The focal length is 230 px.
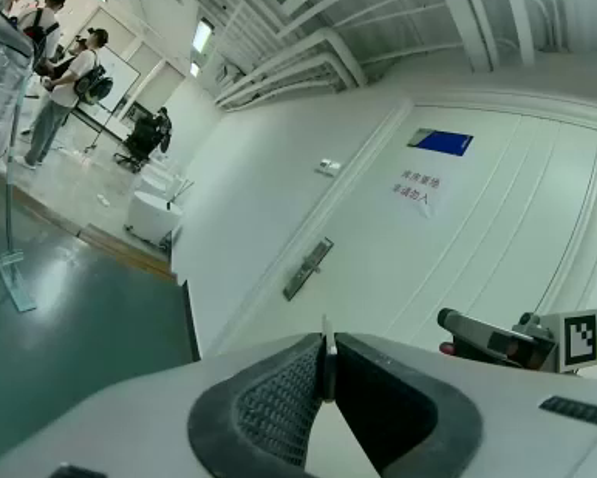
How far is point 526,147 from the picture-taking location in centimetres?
57.5

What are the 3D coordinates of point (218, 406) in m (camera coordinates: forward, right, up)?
(0.057, -0.023, -0.046)

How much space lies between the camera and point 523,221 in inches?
20.66

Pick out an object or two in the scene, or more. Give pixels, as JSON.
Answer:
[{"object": "key", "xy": [328, 347]}]

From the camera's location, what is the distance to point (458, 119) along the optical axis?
83.5cm

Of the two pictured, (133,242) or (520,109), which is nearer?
(520,109)

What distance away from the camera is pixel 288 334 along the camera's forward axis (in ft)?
3.294

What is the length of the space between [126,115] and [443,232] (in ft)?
19.460

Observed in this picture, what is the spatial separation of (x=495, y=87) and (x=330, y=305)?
1250 mm

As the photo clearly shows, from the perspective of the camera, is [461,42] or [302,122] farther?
[302,122]

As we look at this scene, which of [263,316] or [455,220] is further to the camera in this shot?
[263,316]

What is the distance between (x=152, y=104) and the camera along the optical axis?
4.183m

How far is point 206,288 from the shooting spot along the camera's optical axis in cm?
174.4

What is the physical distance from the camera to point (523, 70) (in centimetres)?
64.5

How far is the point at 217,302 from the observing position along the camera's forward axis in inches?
60.71

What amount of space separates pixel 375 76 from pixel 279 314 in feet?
5.735

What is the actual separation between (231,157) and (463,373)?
3.368m

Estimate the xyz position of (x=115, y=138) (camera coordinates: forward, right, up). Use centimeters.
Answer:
(402.4, -386.1, 199.1)
